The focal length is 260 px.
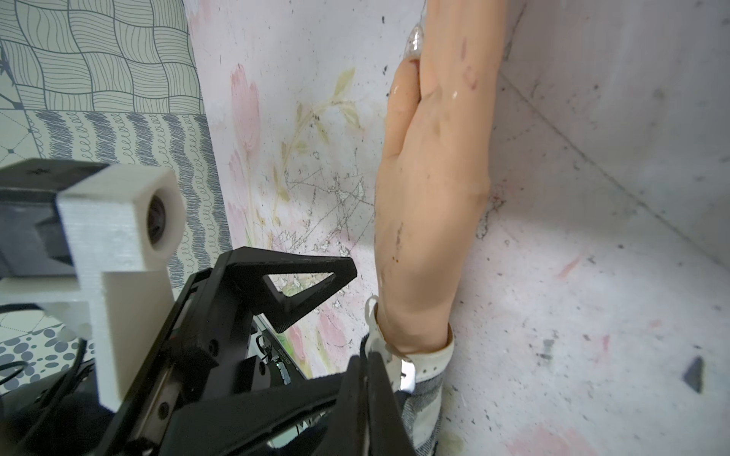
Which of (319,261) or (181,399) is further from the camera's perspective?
(319,261)

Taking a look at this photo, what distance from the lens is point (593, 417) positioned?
4.50 inches

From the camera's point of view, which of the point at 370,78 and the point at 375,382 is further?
the point at 370,78

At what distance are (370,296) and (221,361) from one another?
123 millimetres

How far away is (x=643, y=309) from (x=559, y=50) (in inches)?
3.77

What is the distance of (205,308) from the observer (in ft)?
0.442

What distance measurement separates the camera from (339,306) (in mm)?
273

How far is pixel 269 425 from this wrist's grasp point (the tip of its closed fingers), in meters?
0.037

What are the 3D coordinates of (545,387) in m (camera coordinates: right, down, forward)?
(0.092, 0.076, 0.127)

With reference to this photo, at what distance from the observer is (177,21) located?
51.4 centimetres

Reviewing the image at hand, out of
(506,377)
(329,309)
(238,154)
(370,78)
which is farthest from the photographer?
(238,154)

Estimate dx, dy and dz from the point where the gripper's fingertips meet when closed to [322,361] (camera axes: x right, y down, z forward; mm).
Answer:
(-52, 121, 245)

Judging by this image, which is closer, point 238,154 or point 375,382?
point 375,382

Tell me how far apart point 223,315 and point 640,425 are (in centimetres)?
19.6

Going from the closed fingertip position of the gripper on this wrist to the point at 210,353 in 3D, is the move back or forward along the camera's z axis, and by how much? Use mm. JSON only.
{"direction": "forward", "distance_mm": 29}

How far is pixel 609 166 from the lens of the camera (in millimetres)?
93

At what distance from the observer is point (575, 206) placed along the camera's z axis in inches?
4.06

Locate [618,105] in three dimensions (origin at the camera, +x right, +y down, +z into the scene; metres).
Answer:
(0.089, -0.038, 0.088)

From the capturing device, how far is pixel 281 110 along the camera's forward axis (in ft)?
0.912

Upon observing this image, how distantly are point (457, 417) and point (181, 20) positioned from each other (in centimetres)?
75.0

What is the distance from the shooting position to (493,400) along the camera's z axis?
0.152 meters

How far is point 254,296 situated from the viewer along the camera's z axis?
0.172m

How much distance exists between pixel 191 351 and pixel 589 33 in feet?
0.655

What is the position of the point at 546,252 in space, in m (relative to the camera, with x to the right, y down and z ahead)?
(0.083, 0.012, 0.114)

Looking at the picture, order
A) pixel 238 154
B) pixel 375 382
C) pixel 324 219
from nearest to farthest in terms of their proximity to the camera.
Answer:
pixel 375 382 < pixel 324 219 < pixel 238 154

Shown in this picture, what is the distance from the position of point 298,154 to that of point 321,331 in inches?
8.05

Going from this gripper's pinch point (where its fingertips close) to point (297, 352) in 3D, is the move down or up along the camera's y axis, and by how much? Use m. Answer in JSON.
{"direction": "down", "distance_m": 0.144}
